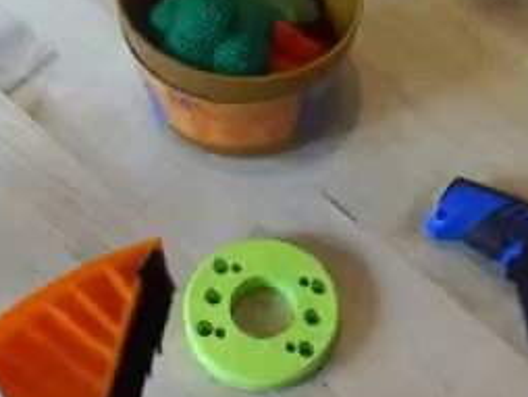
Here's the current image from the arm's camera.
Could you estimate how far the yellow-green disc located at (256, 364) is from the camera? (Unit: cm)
41.7 cm

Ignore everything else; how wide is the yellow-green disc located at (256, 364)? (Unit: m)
0.085 m

